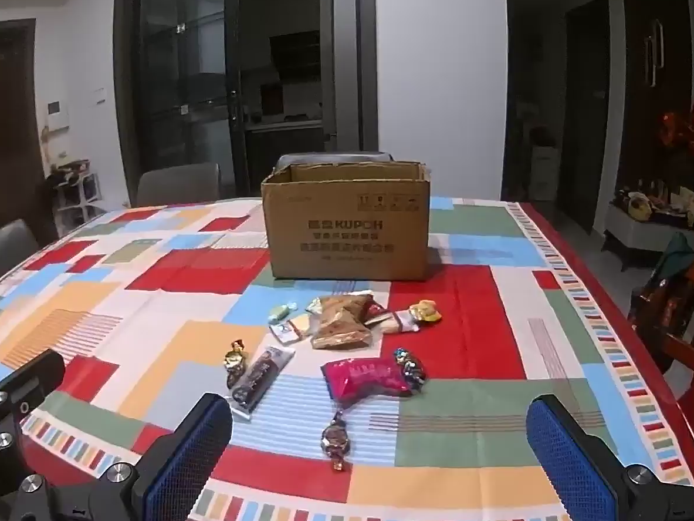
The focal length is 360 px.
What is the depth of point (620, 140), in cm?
206.6
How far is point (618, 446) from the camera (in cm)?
25.8
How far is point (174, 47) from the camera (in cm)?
147.9
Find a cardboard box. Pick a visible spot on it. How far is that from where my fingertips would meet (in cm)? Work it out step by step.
Where the fingertips would meet: at (381, 388), depth ≈ 12.9 cm
Cardboard box: at (358, 219), depth ≈ 48.7 cm
Ahead = object depth - fingertip depth = 48.7 - 12.9 = 35.8 cm
Right of the fingertips ≈ -2.8 cm
Down from the fingertips ≈ -13.0 cm
Total distance = sqrt(ahead^2 + right^2 + down^2) = sqrt(35.8^2 + (-2.8)^2 + (-13.0)^2) = 38.2 cm
